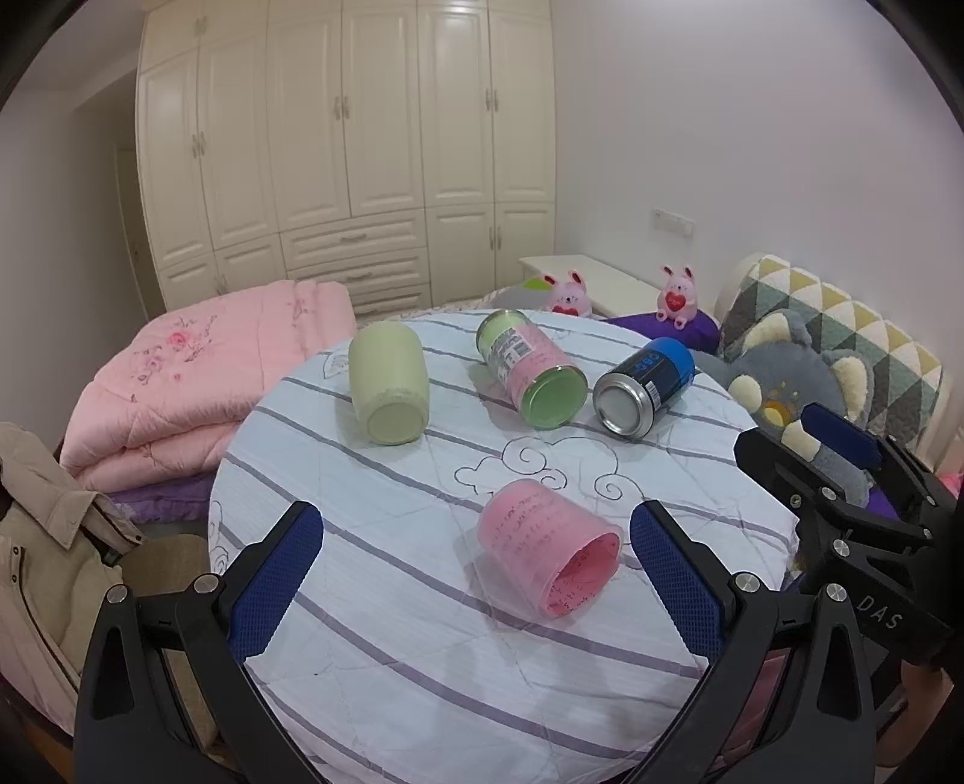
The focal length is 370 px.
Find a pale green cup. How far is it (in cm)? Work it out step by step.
Location: (386, 360)
Opposite edges: (351, 387), (428, 378)
Span in the image = sqrt((428 - 351)^2 + (387 - 378)^2) = 78 px
True span: about 6.8 cm
Depth = focal length * true span / span in the image = 370 * 6.8 / 78 = 32.3 cm
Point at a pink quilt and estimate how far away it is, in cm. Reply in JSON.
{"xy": [162, 412], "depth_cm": 62.6}
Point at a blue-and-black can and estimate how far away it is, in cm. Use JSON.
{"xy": [637, 388], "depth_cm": 28.7}
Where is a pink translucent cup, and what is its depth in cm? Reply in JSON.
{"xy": [557, 551], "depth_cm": 17.0}
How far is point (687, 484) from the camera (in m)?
0.264
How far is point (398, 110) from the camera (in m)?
1.454
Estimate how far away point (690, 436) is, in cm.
31.0
